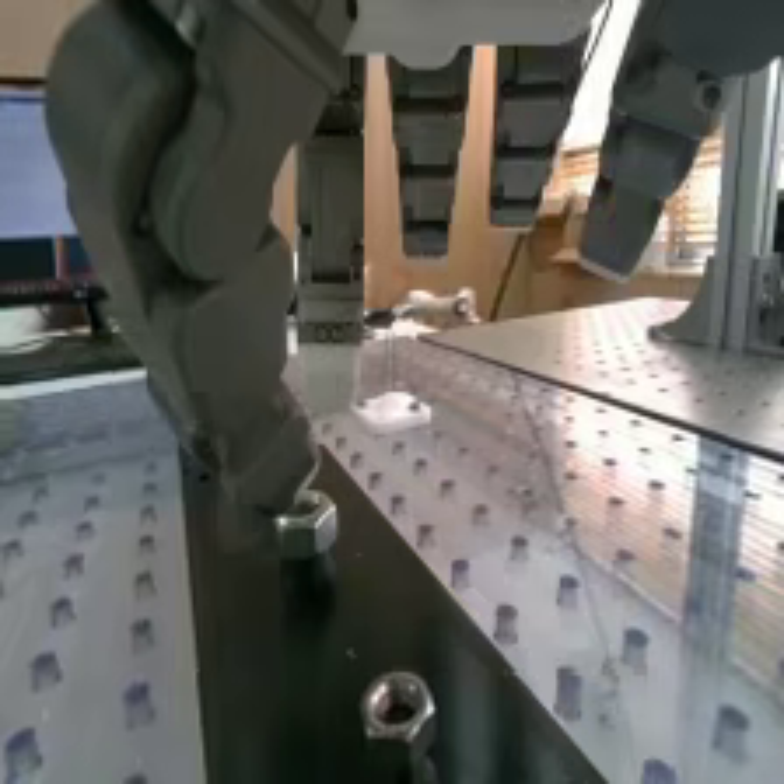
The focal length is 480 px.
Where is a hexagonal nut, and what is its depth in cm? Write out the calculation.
Pixel: (397, 708)
Edge pixels: (362, 717), (435, 717)
Apparent size = 435 - 362 = 73 px
Physical size ~ 1.3 cm
Depth = focal length * physical size / apparent size = 480 * 1.3 / 73 = 8.5 cm
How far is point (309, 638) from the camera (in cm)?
12.8
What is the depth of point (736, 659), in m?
0.124
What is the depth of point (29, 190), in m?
0.919
